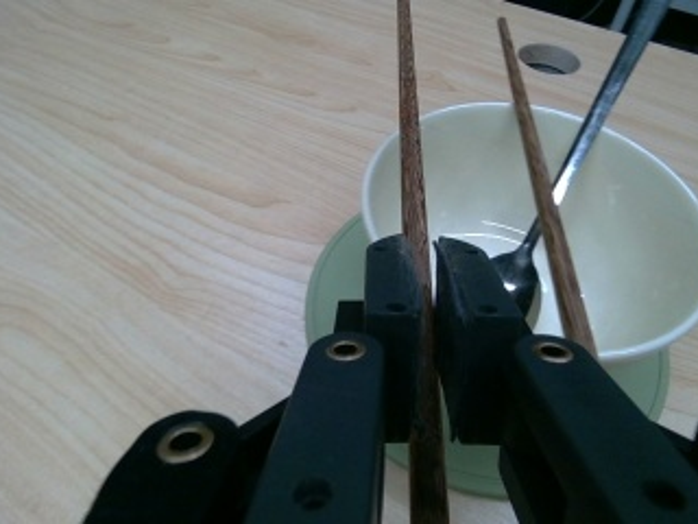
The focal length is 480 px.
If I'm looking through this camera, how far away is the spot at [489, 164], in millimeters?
206
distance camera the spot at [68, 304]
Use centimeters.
21.7
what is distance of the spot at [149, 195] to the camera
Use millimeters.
262
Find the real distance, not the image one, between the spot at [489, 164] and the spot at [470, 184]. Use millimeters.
12
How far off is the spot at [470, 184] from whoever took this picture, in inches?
8.2
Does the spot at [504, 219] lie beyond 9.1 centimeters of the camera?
Yes.
